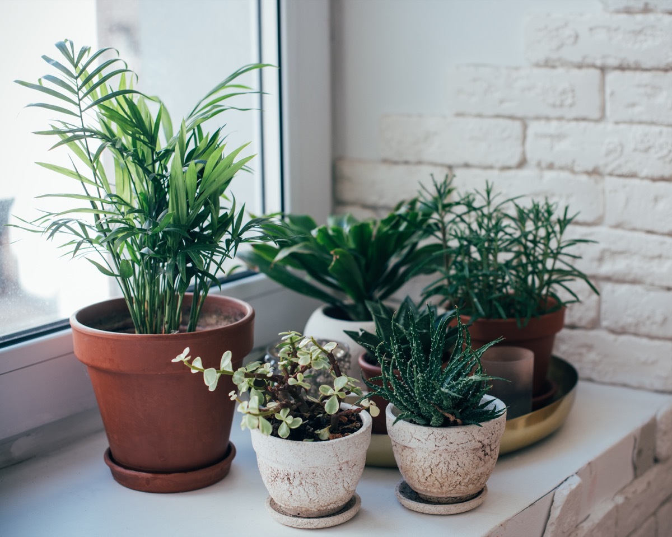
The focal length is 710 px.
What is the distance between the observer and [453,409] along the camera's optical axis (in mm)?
758

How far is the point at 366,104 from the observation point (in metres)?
1.34

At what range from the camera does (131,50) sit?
104 cm

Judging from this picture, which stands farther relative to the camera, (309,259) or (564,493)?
(309,259)

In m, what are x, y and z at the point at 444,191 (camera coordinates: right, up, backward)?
(0.17, 0.12, -1.10)

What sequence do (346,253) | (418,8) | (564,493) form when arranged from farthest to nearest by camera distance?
(418,8) → (346,253) → (564,493)

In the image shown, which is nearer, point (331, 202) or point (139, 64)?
point (139, 64)

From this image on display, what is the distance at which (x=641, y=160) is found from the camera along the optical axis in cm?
110

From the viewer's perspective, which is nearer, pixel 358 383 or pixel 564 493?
pixel 564 493

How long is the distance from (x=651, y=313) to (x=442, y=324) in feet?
1.70

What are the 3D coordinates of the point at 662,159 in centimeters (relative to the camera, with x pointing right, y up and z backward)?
(50, 17, -108)

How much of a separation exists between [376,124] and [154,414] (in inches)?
28.8

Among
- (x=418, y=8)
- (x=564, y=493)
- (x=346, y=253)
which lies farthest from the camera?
(x=418, y=8)

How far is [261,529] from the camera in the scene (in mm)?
771

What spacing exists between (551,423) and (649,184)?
411 millimetres

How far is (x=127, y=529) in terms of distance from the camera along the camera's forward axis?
776 millimetres

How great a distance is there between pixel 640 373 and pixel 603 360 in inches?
2.4

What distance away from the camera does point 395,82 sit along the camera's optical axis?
1.29 meters

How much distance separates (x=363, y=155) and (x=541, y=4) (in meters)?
0.41

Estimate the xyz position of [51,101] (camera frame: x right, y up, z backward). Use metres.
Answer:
(-0.37, 0.22, -0.92)

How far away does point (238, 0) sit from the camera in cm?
120

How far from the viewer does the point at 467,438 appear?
0.75 meters

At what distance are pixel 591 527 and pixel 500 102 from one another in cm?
67
